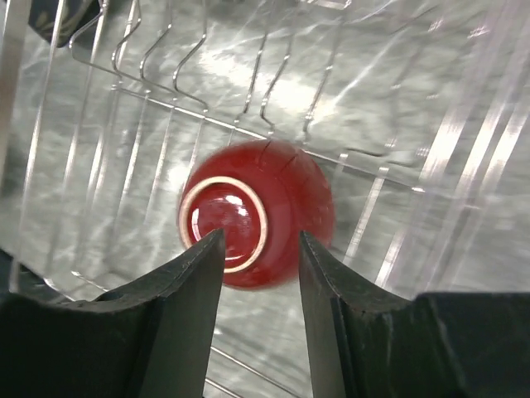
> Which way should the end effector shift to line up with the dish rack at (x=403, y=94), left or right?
Pretty sure it's right.
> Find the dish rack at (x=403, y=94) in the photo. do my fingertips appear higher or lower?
The fingertips are lower in the photo.
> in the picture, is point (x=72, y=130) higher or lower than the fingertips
Point (x=72, y=130) is higher in the picture.
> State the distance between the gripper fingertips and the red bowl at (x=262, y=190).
I estimate 0.045 meters.
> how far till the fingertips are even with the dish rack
Close to 0.139 meters.
